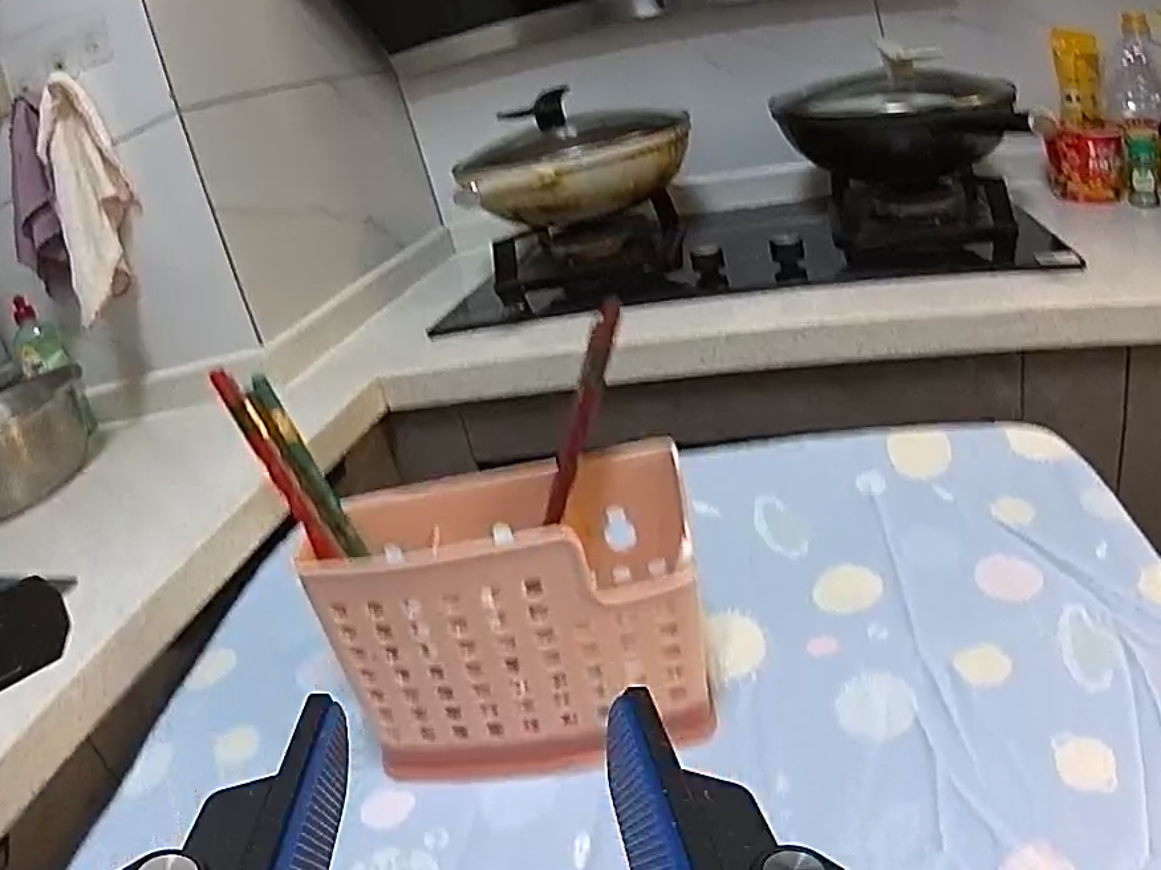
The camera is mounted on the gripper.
- Where would you grab the dotted blue cloth located at (969, 686), its left or right side, to pull it in toward the middle of the image?
= left
- Does the dotted blue cloth located at (969, 686) appear somewhere other than right of the photo's centre?
= no
